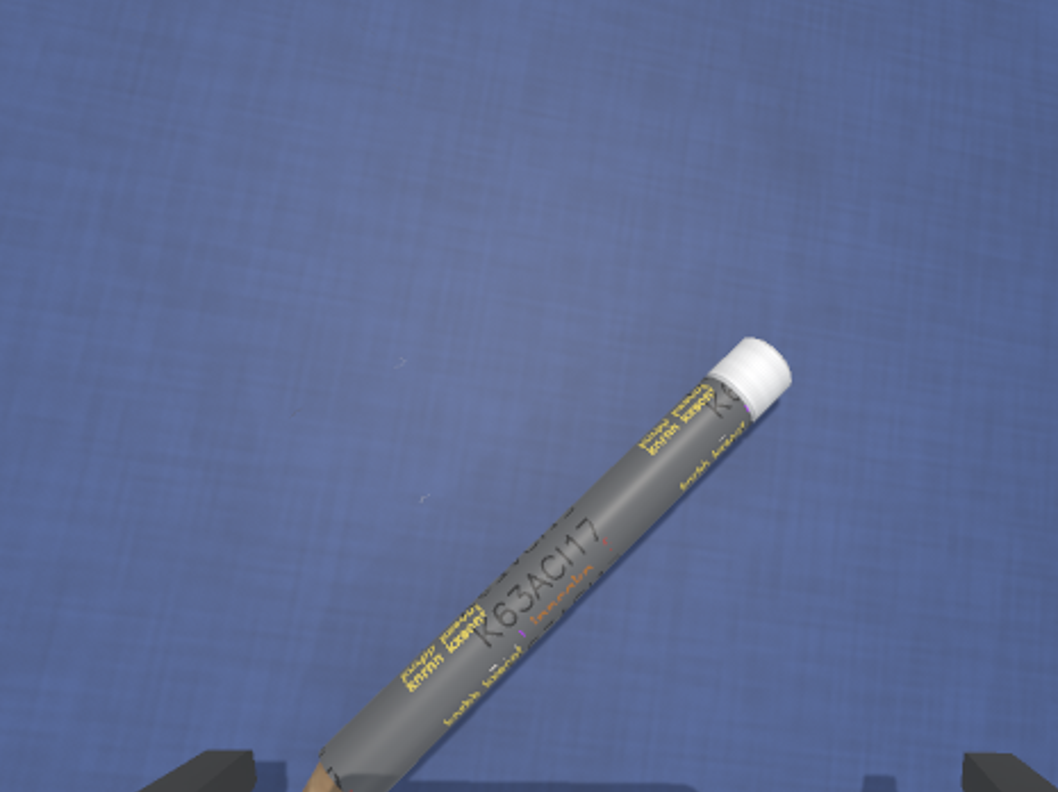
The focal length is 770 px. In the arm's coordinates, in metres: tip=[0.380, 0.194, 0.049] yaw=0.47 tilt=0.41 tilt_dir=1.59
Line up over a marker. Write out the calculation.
Marker: pixel (535, 590)
Going straight down, the gripper lands at: (586, 730)
Offset right in the picture ≈ -0.010 m
Offset up in the picture ≈ 0.025 m
Picture right, in the arm's axes = (cos(yaw), sin(yaw)) = (cos(0.47), sin(0.47)) = (0.892, 0.453)
Picture up, in the arm's axes = (-sin(yaw), cos(yaw)) = (-0.453, 0.892)
Move = offset right * picture right + offset up * picture up = -0.010 * (0.892, 0.453) + 0.025 * (-0.453, 0.892) = (-0.020, 0.018) m
Goal = tip + move = (0.380, 0.194) + (-0.020, 0.018) = (0.360, 0.212) m
Length of the move = sqrt((-0.020)^2 + 0.018^2) = 0.027 m
Lined up already (within 0.02 m)? 0.027 >= 0.02, so no
